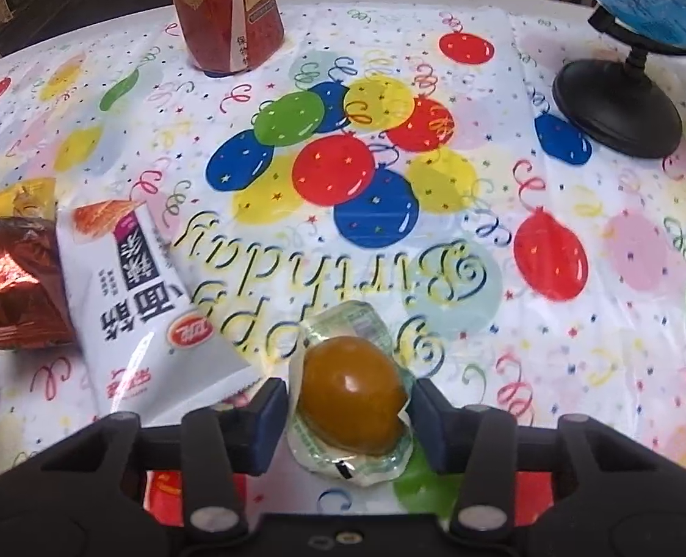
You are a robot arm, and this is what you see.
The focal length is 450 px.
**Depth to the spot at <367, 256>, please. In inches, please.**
8.3

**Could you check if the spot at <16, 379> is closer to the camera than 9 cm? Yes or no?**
no

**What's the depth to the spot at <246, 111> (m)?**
0.277

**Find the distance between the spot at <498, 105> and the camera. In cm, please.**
25.8

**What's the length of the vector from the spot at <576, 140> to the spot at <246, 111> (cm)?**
20.7

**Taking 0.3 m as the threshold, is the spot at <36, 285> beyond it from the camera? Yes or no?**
no

